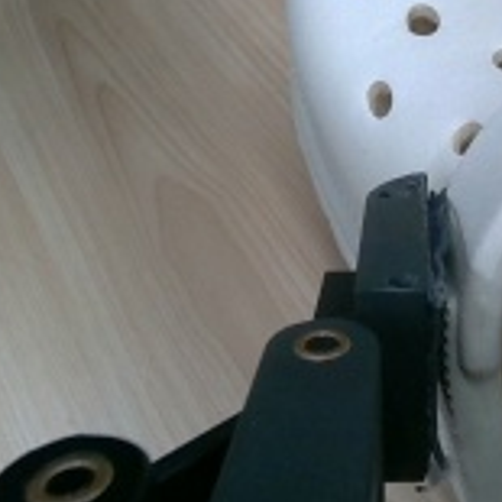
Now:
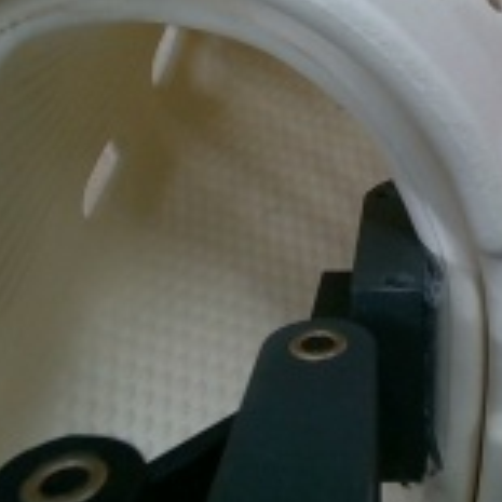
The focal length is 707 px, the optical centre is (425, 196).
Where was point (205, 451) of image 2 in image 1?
on the gripper
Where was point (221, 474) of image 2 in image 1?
on the gripper
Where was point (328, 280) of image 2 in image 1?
on the gripper
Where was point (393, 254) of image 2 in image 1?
on the gripper
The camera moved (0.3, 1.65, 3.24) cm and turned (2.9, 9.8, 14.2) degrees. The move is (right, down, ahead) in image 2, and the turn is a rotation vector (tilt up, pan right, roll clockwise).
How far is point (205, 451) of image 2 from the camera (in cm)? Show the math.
In image 1: it moves with the camera, so can't triangulate
Estimated depth ~ 6.6 cm
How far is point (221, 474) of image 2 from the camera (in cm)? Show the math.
In image 1: it moves with the camera, so can't triangulate
Estimated depth ~ 5.4 cm
